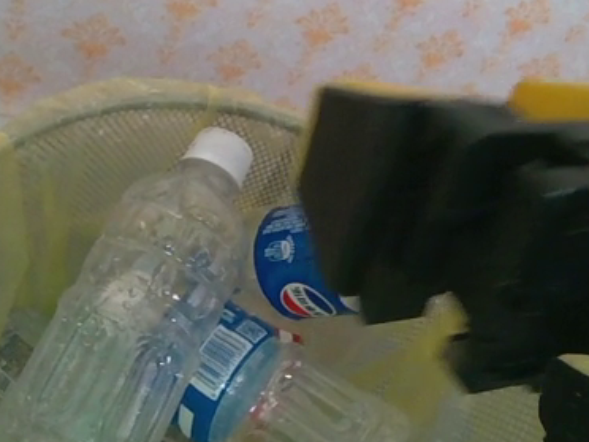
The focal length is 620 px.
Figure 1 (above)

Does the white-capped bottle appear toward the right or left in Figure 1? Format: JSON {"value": "left"}
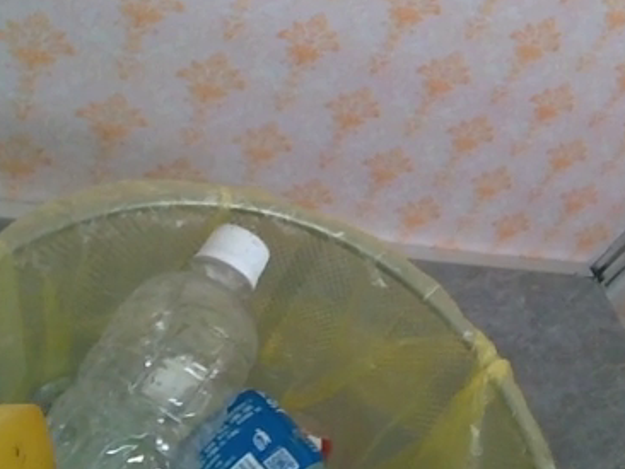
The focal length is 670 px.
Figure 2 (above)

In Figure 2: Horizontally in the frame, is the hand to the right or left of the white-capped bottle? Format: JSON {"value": "right"}
